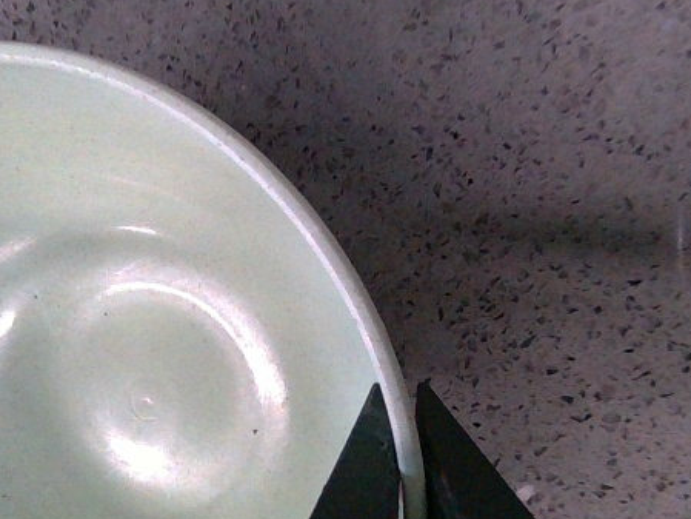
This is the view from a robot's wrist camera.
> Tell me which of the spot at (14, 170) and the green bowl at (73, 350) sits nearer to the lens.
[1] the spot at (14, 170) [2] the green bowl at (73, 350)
[1]
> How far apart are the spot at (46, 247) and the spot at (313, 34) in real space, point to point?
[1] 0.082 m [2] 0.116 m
[1]
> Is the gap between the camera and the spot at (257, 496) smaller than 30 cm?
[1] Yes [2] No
[1]
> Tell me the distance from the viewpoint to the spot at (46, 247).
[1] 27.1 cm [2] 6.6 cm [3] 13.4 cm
[3]
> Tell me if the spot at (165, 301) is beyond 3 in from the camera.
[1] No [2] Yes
[2]
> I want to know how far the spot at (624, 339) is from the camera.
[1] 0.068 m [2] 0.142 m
[2]
